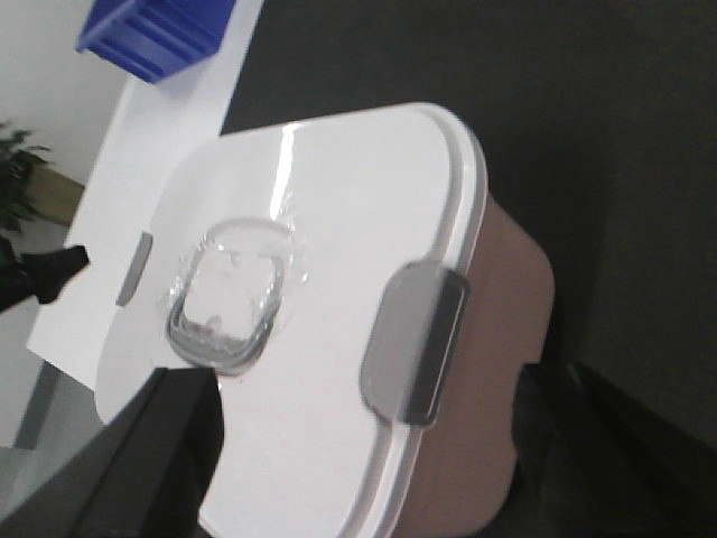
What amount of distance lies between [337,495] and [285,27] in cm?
66.1

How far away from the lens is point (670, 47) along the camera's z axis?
0.352 metres

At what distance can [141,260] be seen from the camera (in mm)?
413

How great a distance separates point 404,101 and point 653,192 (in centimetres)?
24.8

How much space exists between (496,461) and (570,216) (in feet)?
0.522

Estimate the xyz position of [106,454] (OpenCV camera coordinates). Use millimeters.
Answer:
(-36, 30, 81)

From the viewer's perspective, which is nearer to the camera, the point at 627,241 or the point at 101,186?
the point at 627,241

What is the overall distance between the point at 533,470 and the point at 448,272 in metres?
0.123

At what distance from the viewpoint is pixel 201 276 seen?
34.3 cm

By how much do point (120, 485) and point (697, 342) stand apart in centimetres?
29.3

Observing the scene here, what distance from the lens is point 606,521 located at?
7.0 cm

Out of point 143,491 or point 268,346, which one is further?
point 268,346

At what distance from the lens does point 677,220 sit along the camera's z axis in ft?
1.025

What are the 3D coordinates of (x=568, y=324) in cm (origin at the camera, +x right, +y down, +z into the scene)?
(12.6, 4.4, 33.3)

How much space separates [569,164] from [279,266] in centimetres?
21.2

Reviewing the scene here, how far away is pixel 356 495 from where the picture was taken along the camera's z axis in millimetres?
213

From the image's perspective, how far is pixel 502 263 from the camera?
283 mm

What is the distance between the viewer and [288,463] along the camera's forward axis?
237 millimetres

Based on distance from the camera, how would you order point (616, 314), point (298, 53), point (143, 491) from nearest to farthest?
point (143, 491)
point (616, 314)
point (298, 53)

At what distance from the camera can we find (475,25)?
0.482 meters

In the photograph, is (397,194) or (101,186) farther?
(101,186)

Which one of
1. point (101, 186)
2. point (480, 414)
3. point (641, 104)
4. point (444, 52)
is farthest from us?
point (101, 186)

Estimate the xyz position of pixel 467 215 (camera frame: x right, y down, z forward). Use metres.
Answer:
(0.046, -0.015, 0.231)
